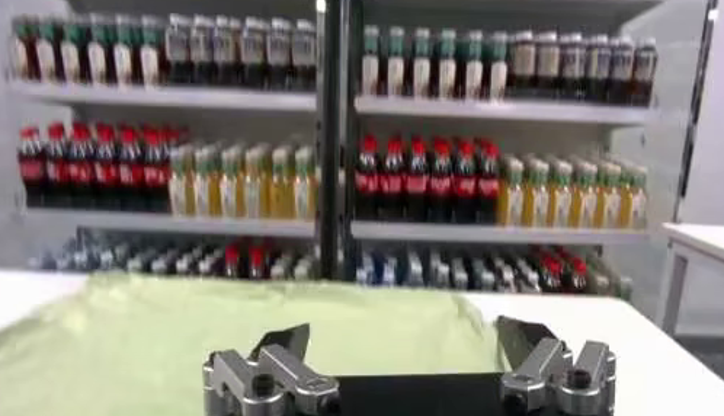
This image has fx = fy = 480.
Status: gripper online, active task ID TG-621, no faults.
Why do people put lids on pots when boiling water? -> A lid traps heat, so the water boils faster.
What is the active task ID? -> TG-621
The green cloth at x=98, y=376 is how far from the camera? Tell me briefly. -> Roughly 0.357 meters from the viewpoint.
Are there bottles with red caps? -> Yes, several of the bottles have red caps.
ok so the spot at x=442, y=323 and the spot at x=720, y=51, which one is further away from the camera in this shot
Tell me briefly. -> The spot at x=720, y=51 is more distant.
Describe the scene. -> A pale green cloth is spread over a white table, with a gripper's two metal fingers at the bottom of the view. Behind the table, two shelving units hold rows of bottled drinks, including dark ones with red caps and yellow ones.
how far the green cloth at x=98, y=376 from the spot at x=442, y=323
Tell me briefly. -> 0.284 meters or so.
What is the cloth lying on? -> A white tabletop.
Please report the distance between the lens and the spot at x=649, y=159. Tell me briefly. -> It's 1.320 meters away.
